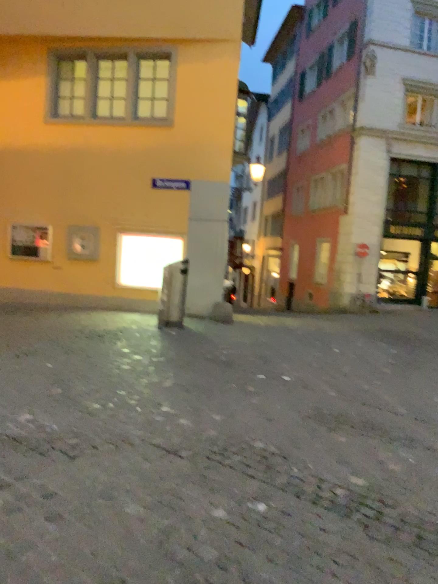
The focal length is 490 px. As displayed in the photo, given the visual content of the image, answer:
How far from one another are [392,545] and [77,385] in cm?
307

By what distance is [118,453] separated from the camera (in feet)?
10.1

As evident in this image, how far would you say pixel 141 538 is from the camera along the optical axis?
218 cm

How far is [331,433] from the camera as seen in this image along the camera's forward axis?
144 inches

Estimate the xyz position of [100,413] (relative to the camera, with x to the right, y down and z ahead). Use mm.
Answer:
(-922, 997, 3801)

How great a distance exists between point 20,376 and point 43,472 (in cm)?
207

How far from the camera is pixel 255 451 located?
323cm

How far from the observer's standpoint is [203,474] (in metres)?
2.85

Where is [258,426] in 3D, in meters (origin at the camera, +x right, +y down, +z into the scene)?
(0.30, 1.08, 3.72)

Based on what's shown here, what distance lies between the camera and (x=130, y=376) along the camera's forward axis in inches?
192

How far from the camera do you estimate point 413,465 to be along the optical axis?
319 centimetres

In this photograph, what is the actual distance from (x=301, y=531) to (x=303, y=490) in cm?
42

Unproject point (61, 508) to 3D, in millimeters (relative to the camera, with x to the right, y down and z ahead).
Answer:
(-773, 1101, 2395)

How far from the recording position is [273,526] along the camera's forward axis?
2326 millimetres

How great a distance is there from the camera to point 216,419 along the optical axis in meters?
3.81
